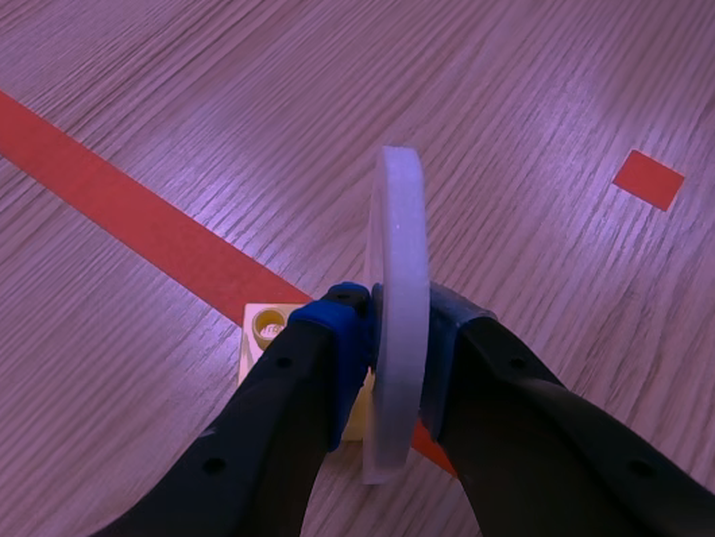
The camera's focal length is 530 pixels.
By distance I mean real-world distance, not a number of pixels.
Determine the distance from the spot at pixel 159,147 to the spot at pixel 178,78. Roughly 35 mm.
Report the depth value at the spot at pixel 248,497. About 62 mm from the camera.
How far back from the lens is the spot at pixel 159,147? Looks like 190 mm.
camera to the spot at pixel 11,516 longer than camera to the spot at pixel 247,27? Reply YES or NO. NO
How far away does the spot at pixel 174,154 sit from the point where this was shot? Close to 189 mm.
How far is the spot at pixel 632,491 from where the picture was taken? I'd estimate 61 mm.
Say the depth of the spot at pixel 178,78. Around 207 mm.
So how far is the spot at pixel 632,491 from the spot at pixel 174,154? Estimated: 174 mm.
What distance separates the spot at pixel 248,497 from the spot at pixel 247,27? About 207 mm.
